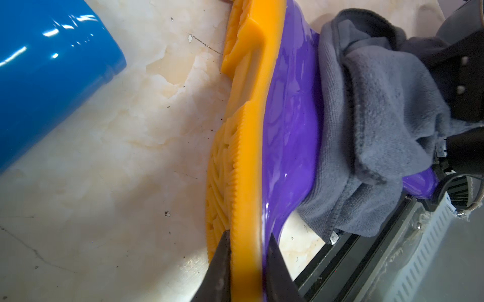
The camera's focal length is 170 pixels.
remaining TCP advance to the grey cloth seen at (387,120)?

around 52 millimetres

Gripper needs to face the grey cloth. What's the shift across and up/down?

102 millimetres right, then 49 millimetres up

